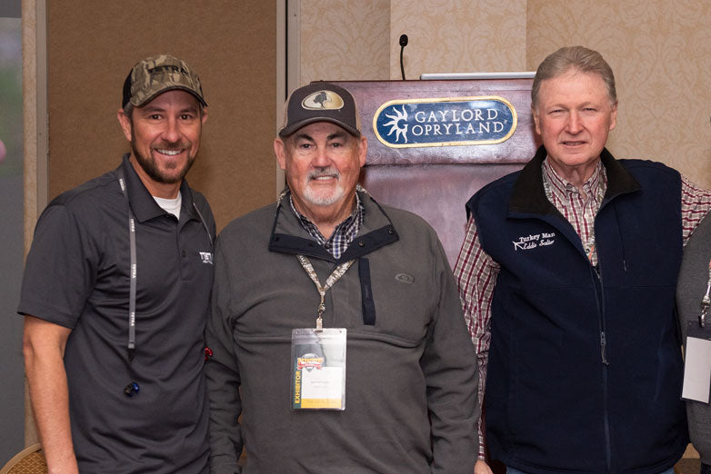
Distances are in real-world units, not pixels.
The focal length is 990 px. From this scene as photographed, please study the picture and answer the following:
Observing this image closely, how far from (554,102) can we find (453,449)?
0.80 meters

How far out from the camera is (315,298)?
2095 millimetres

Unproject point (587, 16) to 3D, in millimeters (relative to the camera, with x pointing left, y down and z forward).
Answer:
(-983, -926, 4209)

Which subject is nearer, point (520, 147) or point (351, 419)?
point (351, 419)

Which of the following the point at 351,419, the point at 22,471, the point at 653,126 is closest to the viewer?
the point at 351,419

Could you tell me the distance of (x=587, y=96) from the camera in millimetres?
2151

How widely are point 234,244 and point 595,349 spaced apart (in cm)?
83

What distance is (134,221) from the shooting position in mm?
2191

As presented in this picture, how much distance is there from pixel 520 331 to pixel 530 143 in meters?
1.08

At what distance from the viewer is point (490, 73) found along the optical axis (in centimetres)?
355

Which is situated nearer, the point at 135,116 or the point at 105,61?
the point at 135,116

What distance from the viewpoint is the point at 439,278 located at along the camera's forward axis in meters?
2.19

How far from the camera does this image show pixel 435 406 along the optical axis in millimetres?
2178

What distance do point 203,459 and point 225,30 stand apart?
8.19 ft

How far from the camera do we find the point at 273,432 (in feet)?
6.77

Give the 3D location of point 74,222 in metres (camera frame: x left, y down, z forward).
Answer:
(0.60, -0.03, 2.14)

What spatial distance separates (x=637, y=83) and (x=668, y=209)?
2.07 m

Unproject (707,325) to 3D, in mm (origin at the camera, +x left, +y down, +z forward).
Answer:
(-763, 191, 2089)

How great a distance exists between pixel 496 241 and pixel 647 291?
35 cm

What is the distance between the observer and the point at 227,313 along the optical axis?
85.7 inches

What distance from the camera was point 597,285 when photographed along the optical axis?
2105 millimetres

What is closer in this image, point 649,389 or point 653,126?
point 649,389

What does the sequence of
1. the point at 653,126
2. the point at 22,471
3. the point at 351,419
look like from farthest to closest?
the point at 653,126
the point at 22,471
the point at 351,419
